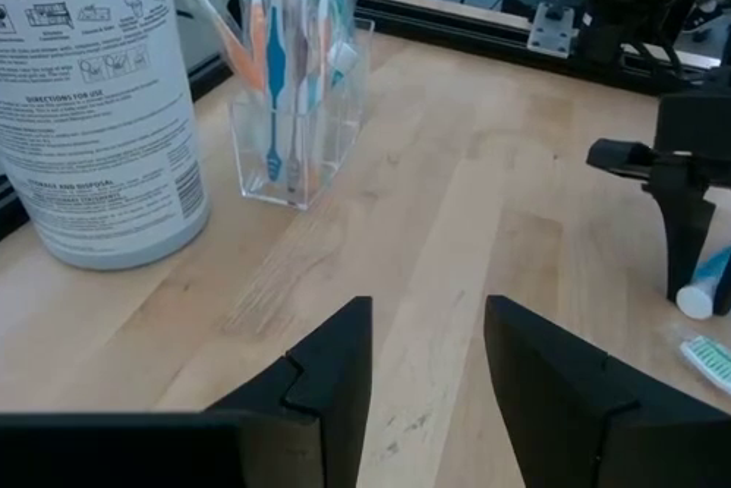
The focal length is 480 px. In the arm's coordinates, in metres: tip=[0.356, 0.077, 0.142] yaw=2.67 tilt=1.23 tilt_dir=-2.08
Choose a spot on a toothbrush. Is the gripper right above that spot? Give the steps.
Toothbrush: pixel (273, 49)
Spot straight below the gripper: below the image
Error right in the image ≈ -0.077 m
Error up in the image ≈ 0.224 m
Image right, in the arm's axes = (cos(yaw), sin(yaw)) = (cos(2.67), sin(2.67)) = (-0.891, 0.454)
Image up, in the arm's axes = (-sin(yaw), cos(yaw)) = (-0.454, -0.891)
Move = error right · image right + error up · image up = -0.077 · (-0.891, 0.454) + 0.224 · (-0.454, -0.891) = (-0.033, -0.235) m
New position = tip + move = (0.356, 0.077) + (-0.033, -0.235) = (0.323, -0.158) m
Length of the move = √((-0.033)² + (-0.235)²) = 0.237 m
Lined up (within 0.02 m)? 0.237 ≥ 0.02, so no
